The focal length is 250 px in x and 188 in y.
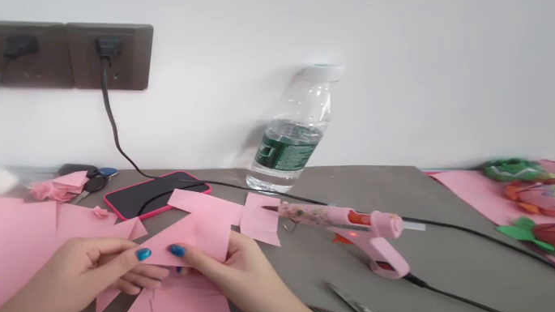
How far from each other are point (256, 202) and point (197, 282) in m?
0.166

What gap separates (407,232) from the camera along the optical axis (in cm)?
43.4

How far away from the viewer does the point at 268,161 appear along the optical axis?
38.9cm

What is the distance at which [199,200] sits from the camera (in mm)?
346

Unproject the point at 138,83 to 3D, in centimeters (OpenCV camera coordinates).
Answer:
(-13.7, -11.1, 25.8)

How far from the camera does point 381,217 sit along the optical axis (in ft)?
1.024

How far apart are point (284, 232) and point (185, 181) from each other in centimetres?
14.8

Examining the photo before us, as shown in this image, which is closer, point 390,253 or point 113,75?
point 113,75

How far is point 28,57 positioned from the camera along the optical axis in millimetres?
180

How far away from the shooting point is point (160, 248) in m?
0.215

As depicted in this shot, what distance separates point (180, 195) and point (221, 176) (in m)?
0.106

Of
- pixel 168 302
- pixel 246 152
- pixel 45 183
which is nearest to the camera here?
pixel 168 302

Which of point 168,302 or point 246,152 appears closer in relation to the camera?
point 168,302

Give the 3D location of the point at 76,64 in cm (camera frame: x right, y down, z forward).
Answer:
(-18.7, -13.2, 20.9)

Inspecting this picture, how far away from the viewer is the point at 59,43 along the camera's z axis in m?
0.187

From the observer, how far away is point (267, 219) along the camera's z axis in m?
0.367

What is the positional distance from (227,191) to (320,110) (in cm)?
17.4

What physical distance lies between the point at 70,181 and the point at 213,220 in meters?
0.205

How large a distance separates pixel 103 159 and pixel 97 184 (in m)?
0.062

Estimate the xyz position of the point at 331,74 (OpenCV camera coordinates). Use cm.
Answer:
(4.8, -11.1, 33.3)

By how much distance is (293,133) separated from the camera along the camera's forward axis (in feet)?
1.206

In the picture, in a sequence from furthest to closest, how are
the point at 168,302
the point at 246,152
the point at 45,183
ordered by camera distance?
the point at 246,152
the point at 45,183
the point at 168,302
